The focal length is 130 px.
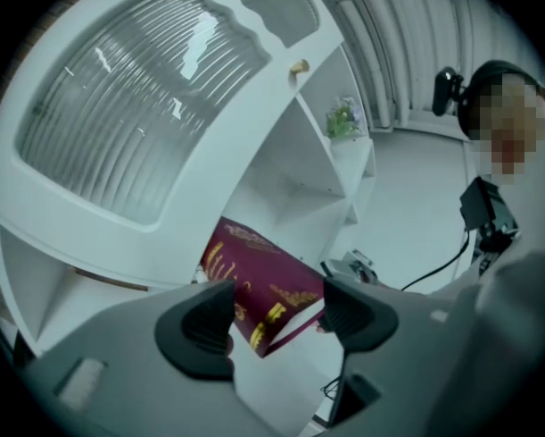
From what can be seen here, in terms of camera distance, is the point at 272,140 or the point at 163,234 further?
the point at 272,140

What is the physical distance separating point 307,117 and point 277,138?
13.6 centimetres

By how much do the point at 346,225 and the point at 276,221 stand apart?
42.3 cm

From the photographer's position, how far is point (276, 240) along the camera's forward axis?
60.4 cm

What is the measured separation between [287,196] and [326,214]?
205 millimetres

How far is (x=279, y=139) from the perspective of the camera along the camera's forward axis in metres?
0.336

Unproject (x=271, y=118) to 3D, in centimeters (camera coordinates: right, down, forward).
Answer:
(-0.2, -13.6, 15.8)

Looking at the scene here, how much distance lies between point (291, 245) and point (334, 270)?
0.384 metres

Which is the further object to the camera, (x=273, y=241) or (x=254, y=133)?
(x=273, y=241)

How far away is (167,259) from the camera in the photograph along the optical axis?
5.52 inches

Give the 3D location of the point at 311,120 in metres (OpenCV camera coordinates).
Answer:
(0.075, -0.190, 0.219)

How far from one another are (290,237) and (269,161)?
0.322m

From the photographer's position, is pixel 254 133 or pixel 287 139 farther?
pixel 287 139

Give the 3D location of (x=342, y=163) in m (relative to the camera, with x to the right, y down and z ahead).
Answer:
(0.302, -0.237, 0.520)

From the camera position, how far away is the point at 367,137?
18.76 inches

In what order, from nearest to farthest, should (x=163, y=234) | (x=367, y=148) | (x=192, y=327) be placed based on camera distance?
(x=192, y=327)
(x=163, y=234)
(x=367, y=148)

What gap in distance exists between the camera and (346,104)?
1.112 feet

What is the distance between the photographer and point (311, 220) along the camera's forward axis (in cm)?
53.2

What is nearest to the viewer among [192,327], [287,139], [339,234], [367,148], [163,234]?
[192,327]

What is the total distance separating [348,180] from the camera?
48.6 centimetres

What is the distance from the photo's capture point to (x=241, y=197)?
47.7 centimetres

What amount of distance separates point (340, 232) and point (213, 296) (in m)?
0.794

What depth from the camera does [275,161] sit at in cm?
48.5
